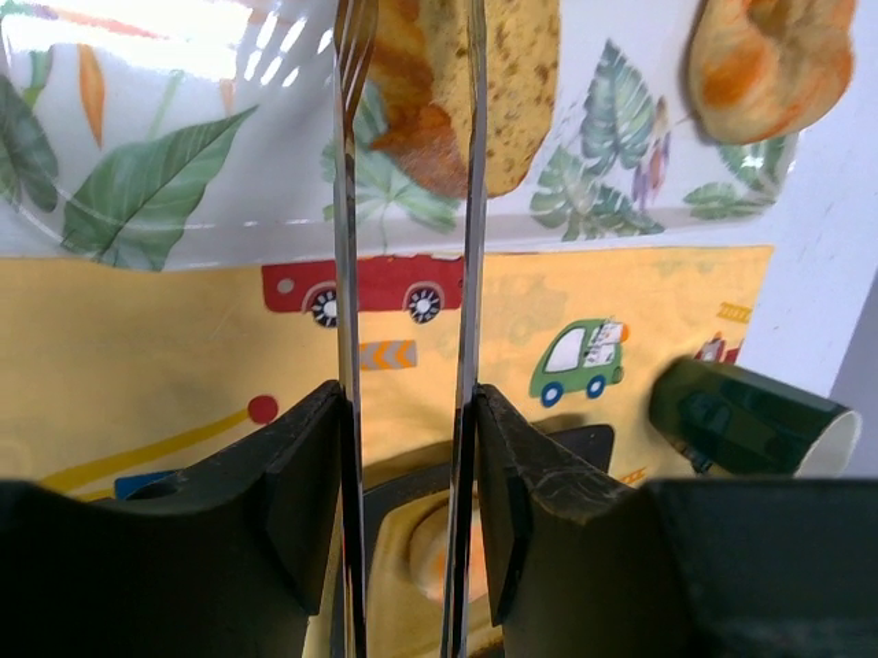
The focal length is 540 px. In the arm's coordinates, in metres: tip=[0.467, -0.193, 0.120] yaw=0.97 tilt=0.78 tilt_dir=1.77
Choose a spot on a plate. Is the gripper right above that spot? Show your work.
Plate: at (166, 136)
Going straight down, the gripper lands at: (284, 306)
Gap right in the image ≈ -0.036 m
Gap up in the image ≈ 0.067 m
Image right, in the arm's axes = (cos(yaw), sin(yaw)) = (cos(0.97), sin(0.97)) = (0.565, 0.825)
Image up, in the arm's axes = (-sin(yaw), cos(yaw)) = (-0.825, 0.565)
Move = gap right · image right + gap up · image up = -0.036 · (0.565, 0.825) + 0.067 · (-0.825, 0.565) = (-0.076, 0.008) m
New position = tip + move = (0.467, -0.193) + (-0.076, 0.008) = (0.391, -0.185) m
Length of the move = √((-0.076)² + 0.008²) = 0.076 m
Lined up (within 0.02 m)? 0.076 ≥ 0.02, so no
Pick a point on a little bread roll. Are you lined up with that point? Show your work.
Little bread roll: at (770, 61)
Going straight down, the gripper lands at: (284, 306)
Gap right in the image ≈ 0.258 m
Gap up in the image ≈ 0.104 m
Image right, in the arm's axes = (cos(yaw), sin(yaw)) = (cos(0.97), sin(0.97)) = (0.565, 0.825)
Image up, in the arm's axes = (-sin(yaw), cos(yaw)) = (-0.825, 0.565)
Move = gap right · image right + gap up · image up = 0.258 · (0.565, 0.825) + 0.104 · (-0.825, 0.565) = (0.060, 0.272) m
New position = tip + move = (0.467, -0.193) + (0.060, 0.272) = (0.527, 0.079) m
Length of the move = √(0.060² + 0.272²) = 0.279 m
Lined up (within 0.02 m)? 0.279 ≥ 0.02, so no
